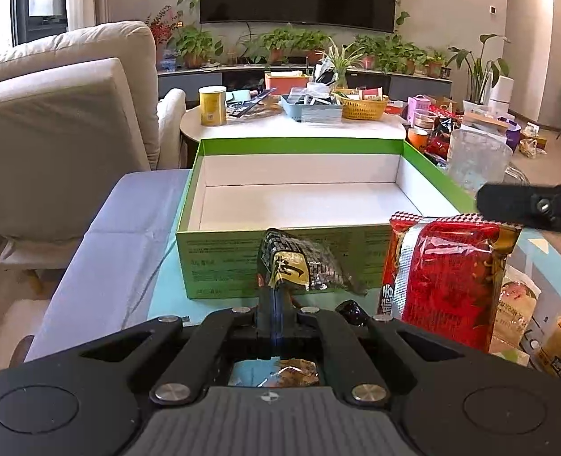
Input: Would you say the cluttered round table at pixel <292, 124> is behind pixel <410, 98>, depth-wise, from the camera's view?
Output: no
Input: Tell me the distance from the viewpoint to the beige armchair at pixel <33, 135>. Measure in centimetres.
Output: Its depth is about 47.8 cm.
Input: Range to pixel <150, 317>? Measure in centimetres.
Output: That's 24.9 cm.
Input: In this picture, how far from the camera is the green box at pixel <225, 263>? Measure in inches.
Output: The depth is 9.9 in.
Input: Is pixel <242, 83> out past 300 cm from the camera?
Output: no
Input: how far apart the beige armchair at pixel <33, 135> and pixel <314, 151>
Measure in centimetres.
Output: Approximately 50.7 cm.
